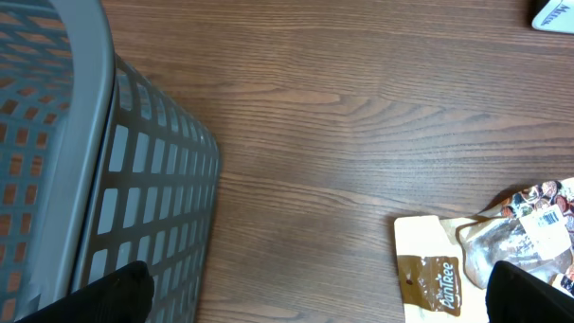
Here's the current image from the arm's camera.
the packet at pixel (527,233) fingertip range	0.34 metres.
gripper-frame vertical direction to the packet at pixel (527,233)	Down.
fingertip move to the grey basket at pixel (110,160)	Left 0.10 metres, then up 0.01 metres, then forward 0.08 metres.
